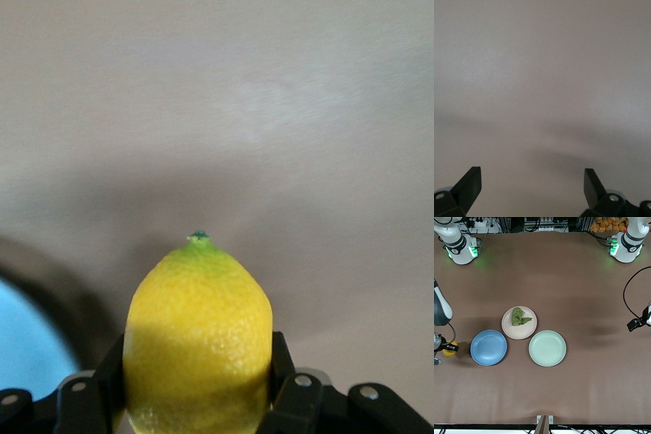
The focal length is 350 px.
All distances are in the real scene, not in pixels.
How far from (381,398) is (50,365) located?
0.620 feet

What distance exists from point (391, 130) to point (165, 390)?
7.02 inches

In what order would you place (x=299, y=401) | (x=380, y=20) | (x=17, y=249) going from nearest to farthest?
(x=299, y=401) < (x=380, y=20) < (x=17, y=249)

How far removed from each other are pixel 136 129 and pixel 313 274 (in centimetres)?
13.5

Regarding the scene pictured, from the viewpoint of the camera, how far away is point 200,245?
0.151m

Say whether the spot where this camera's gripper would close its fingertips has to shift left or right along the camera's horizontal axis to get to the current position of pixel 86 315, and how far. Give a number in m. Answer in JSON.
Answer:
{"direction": "left", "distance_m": 0.074}

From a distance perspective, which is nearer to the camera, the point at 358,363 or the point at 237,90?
the point at 237,90

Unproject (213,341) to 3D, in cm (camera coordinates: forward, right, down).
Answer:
(11.8, -0.1, 4.2)

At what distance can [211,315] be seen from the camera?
12.2 centimetres

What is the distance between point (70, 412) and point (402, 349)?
0.679 feet

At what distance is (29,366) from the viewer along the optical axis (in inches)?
8.44

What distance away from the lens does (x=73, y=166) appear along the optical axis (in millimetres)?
202

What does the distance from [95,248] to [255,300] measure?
11.7 centimetres

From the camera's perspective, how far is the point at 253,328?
125 millimetres

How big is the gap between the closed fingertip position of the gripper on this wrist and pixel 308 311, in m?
0.084

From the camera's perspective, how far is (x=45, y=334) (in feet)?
0.654

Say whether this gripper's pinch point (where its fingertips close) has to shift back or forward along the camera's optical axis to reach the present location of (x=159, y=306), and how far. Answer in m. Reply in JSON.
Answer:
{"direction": "back", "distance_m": 0.036}

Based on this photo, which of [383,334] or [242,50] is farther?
[383,334]

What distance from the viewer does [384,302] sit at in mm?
216

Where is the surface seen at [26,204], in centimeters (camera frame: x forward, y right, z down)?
(20.6, -11.1, -0.7)

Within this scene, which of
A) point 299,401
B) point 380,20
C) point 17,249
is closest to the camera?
point 299,401

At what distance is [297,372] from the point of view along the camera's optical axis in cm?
11.9

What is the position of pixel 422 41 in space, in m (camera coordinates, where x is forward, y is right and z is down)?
(0.189, 0.113, -0.097)

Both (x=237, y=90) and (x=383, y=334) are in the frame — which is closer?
(x=237, y=90)

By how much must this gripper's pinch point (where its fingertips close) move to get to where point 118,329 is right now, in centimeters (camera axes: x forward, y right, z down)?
(5.7, -5.4, 1.0)

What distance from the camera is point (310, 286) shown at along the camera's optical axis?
21.4 cm

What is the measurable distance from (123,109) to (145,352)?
0.133 meters
